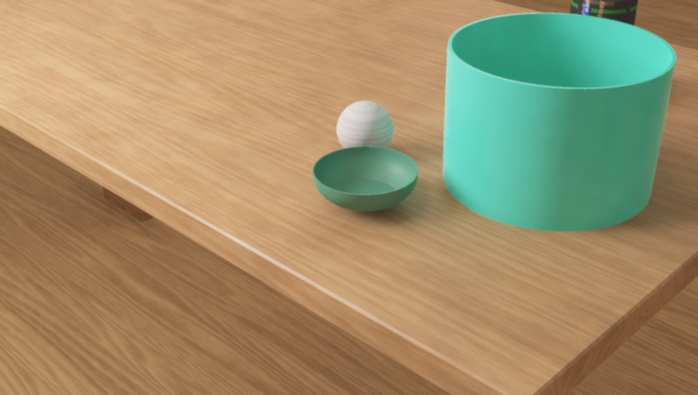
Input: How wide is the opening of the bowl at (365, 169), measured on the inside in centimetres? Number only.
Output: 9.4
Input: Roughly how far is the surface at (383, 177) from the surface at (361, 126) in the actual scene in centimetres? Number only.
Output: 5.7
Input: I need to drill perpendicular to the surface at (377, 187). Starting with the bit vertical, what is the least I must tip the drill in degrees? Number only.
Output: 0
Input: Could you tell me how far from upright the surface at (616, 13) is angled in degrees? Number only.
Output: 0
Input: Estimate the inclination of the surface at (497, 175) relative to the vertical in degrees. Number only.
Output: 1
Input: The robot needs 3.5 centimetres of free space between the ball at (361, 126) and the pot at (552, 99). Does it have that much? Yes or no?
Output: yes
